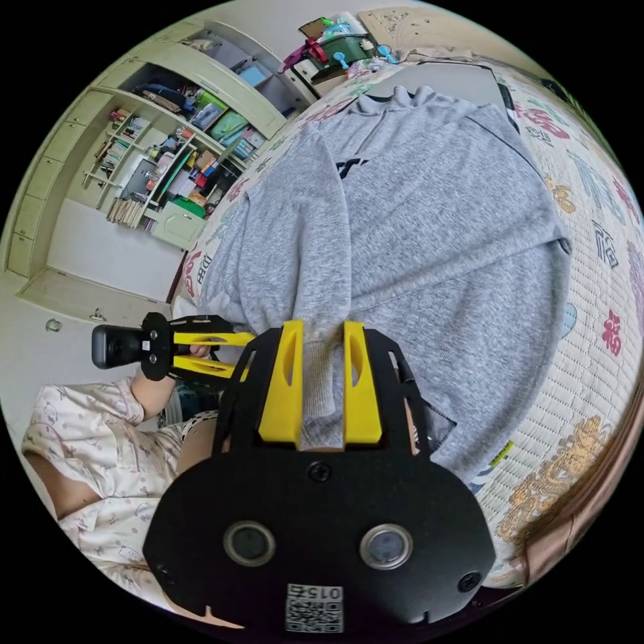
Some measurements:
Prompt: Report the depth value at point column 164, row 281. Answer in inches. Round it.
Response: approx. 135 in

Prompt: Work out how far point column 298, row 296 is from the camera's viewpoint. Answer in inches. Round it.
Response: approx. 13 in

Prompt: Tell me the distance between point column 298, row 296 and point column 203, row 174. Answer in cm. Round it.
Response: approx. 426 cm

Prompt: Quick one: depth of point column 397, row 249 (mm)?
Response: approx. 285 mm

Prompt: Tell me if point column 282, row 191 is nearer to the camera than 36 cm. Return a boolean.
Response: false

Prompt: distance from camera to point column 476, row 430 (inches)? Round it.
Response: approx. 8 in

